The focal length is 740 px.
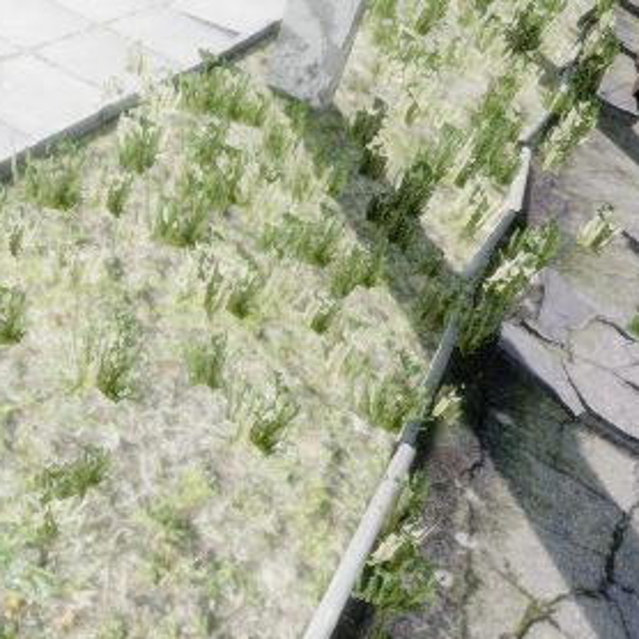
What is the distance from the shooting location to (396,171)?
246 inches

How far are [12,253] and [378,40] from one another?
18.6 feet

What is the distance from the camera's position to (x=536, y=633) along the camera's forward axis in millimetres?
3352

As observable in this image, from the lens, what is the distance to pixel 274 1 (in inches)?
333

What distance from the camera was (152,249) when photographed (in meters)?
4.46

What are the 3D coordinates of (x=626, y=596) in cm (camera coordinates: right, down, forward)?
(148, 134, 368)

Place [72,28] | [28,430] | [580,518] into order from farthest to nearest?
[72,28], [580,518], [28,430]

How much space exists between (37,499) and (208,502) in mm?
797

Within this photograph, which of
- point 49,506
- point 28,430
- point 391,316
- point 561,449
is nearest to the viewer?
point 49,506

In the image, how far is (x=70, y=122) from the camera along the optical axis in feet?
16.2

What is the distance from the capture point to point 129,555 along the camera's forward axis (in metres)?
2.98

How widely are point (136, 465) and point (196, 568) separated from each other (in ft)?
1.83

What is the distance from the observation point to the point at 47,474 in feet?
9.39

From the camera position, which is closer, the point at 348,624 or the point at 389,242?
the point at 348,624

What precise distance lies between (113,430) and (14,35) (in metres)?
4.11

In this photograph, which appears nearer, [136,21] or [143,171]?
[143,171]

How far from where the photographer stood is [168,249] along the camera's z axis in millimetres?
4506

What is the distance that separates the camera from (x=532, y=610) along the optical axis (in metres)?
3.44

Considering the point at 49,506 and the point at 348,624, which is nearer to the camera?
the point at 49,506

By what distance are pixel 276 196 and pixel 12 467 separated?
252 centimetres

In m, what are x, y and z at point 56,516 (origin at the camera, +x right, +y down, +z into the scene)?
(-1.06, 0.79, 2.90)

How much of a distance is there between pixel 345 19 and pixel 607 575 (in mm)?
4684

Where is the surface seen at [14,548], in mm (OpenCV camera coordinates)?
(-1205, 896, 2838)
